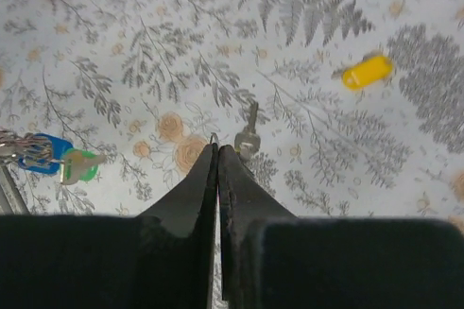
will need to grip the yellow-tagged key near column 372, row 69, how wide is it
Approximately 0.9 in
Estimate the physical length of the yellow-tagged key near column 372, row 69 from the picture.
Approximately 1.9 in
